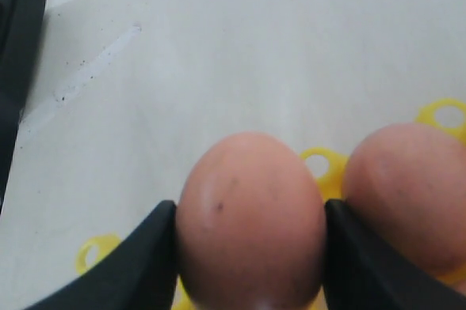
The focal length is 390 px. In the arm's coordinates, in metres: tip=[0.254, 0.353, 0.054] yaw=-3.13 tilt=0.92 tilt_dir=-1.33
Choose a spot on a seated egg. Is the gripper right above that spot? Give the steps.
Seated egg: at (419, 197)
Where the gripper would land: (250, 227)
Offset right in the picture ~ 0.049 m
Offset up in the picture ~ 0.003 m
Picture right, in the arm's axes = (cos(yaw), sin(yaw)) = (cos(-3.13), sin(-3.13)) = (-1.000, -0.012)
Picture up, in the arm's axes = (-sin(yaw), cos(yaw)) = (0.012, -1.000)
Move = offset right * picture right + offset up * picture up = 0.049 * (-1.000, -0.012) + 0.003 * (0.012, -1.000) = (-0.049, -0.004) m
New position = tip + move = (0.254, 0.353) + (-0.049, -0.004) = (0.205, 0.349) m
Length of the move = sqrt((-0.049)**2 + (-0.004)**2) = 0.049 m
Lined up (within 0.02 m)? 0.049 >= 0.02, so no
